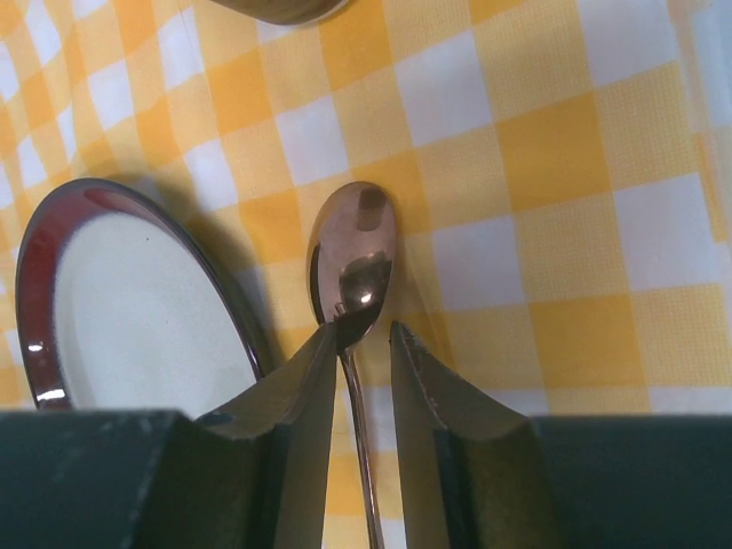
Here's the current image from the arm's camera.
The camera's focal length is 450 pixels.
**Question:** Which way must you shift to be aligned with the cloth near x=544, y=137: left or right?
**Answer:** right

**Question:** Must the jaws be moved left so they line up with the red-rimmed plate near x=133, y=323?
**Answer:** Yes

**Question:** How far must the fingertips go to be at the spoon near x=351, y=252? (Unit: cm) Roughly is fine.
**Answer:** 3

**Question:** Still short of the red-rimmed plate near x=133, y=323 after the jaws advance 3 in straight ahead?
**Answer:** No

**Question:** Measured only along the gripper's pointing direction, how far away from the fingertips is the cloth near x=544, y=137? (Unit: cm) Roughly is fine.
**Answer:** 2

